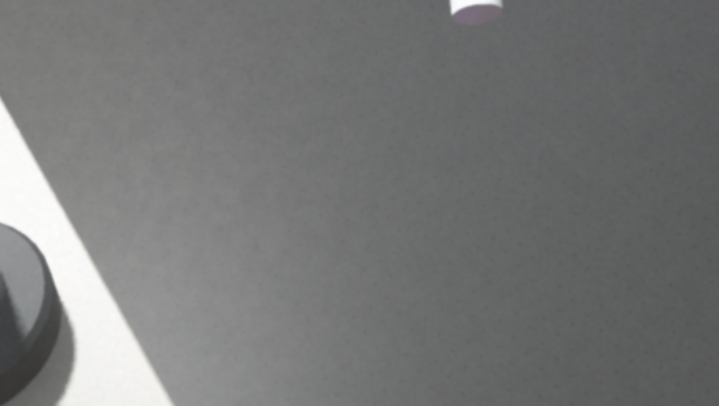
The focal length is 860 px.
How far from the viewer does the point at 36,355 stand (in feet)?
1.540

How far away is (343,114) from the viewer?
166.5 cm

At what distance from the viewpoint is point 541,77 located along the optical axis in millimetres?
1776

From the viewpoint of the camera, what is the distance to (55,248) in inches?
21.09

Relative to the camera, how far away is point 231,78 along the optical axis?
170.1 centimetres

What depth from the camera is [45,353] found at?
48.0cm
